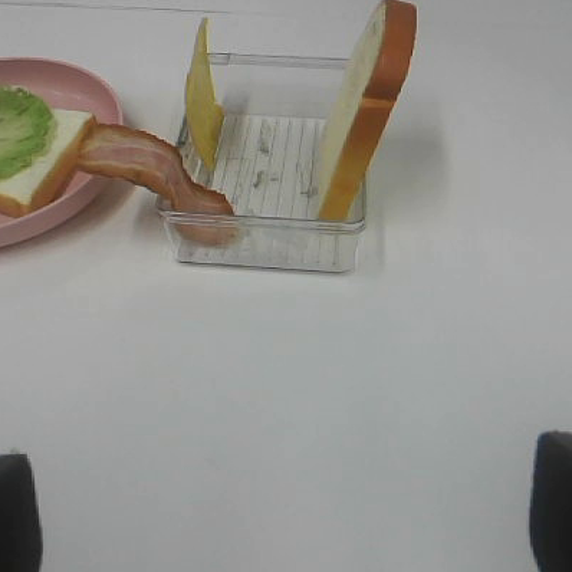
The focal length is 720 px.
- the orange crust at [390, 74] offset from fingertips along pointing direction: 0.322 metres
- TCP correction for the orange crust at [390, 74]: 0.072 metres right, 0.049 metres up
